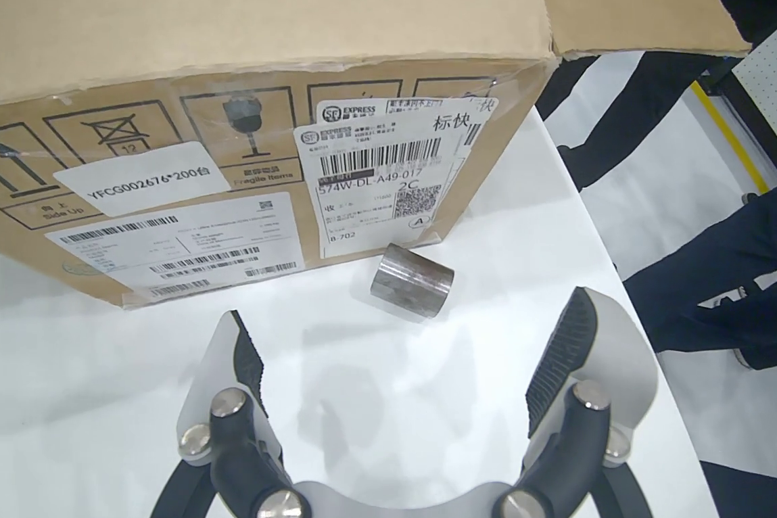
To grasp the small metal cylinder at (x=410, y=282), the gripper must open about 4.8 cm.
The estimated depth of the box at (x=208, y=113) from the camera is 9.6 cm.
